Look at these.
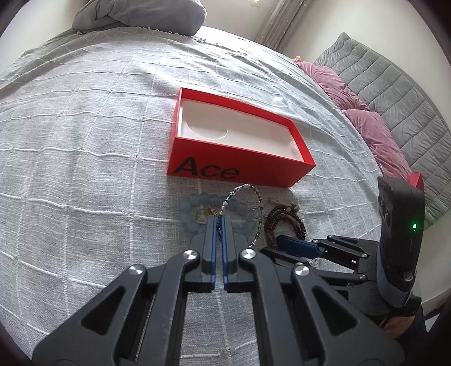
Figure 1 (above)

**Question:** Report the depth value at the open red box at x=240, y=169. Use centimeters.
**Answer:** roughly 19 cm

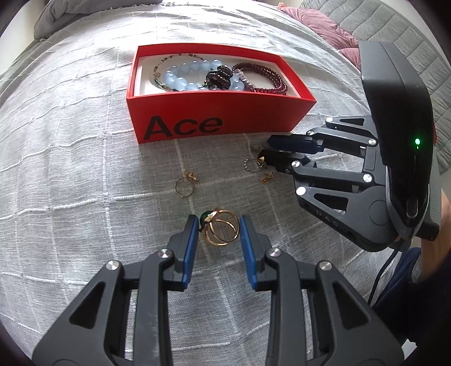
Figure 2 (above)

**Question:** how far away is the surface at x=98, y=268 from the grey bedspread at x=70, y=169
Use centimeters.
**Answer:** roughly 10 cm

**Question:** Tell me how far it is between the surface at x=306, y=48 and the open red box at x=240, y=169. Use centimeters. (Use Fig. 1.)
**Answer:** roughly 239 cm

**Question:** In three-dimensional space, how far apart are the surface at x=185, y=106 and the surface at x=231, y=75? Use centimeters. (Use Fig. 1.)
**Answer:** roughly 27 cm

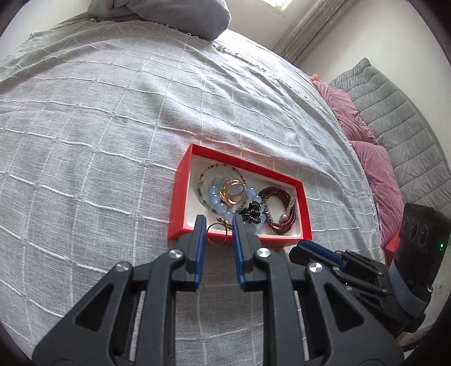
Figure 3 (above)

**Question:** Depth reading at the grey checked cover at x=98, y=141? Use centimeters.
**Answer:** roughly 19 cm

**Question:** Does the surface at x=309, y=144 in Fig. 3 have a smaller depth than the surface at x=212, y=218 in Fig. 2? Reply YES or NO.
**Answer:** NO

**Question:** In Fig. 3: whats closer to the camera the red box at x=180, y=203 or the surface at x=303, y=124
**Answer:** the red box at x=180, y=203

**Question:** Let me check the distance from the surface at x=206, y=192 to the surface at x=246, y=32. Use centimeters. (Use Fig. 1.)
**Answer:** roughly 246 cm

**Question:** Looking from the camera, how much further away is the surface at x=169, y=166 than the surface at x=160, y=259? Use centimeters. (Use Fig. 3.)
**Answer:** roughly 15 cm

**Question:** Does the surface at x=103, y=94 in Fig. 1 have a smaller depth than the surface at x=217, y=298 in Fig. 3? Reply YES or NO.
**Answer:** NO

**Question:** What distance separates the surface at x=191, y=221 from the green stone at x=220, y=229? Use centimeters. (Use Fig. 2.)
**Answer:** roughly 3 cm

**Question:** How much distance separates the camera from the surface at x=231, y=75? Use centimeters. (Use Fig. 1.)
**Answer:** roughly 39 cm

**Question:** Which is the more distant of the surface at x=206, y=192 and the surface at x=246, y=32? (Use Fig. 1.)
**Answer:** the surface at x=246, y=32

